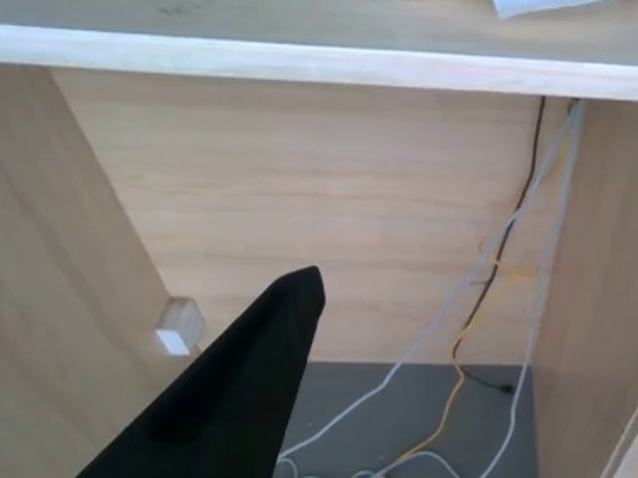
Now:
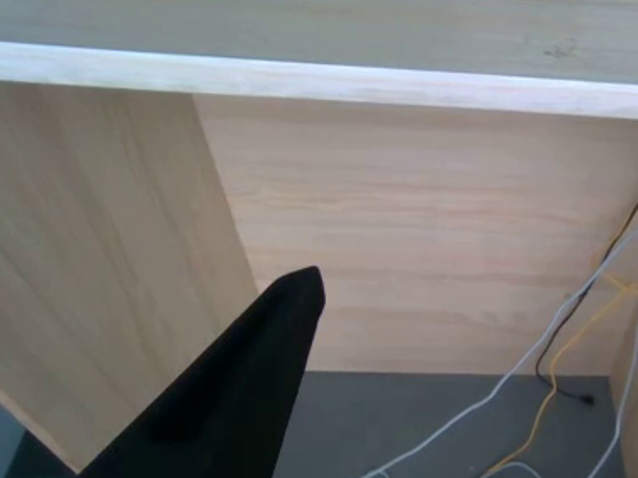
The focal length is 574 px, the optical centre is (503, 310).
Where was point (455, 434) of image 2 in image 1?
[368, 423]
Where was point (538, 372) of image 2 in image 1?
[451, 360]
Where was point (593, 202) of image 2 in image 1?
[481, 186]
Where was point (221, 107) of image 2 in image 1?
[85, 87]
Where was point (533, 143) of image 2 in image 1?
[410, 124]
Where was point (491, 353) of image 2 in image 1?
[407, 341]
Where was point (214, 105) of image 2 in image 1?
[78, 86]
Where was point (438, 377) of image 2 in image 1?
[357, 365]
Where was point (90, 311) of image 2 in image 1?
out of view
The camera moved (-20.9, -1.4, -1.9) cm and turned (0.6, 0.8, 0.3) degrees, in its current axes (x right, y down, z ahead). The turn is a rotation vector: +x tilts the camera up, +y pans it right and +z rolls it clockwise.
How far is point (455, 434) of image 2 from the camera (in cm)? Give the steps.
In image 1: (368, 423)
Lens distortion: small
Corrected for the turn = (368, 423) rotated by (-0.6, -0.8, -0.3) degrees = (360, 430)
Disparity in x = 360 − 455 = -95 px
Pixels from centre = 360 − 503 = -143 px
Depth = (focal length × move right − pixels from centre × move ahead) ÷ disparity = (574 × (-20.9) − (-143) × (-1.9)) ÷ (-95) = (-11996.6 − 271.7) ÷ (-95) = -12268.3 ÷ (-95) = 129.1 cm
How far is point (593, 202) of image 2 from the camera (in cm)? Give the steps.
In image 1: (481, 186)
Lens distortion: small
Corrected for the turn = (481, 186) rotated by (-0.6, -0.8, -0.3) degrees = (472, 192)
Disparity in x = 472 − 593 = -121 px
Pixels from centre = 472 − 503 = -31 px
Depth = (focal length × move right − pixels from centre × move ahead) ÷ disparity = (574 × (-20.9) − (-31) × (-1.9)) ÷ (-121) = (-11996.6 − 58.9) ÷ (-121) = -12055.5 ÷ (-121) = 99.6 cm
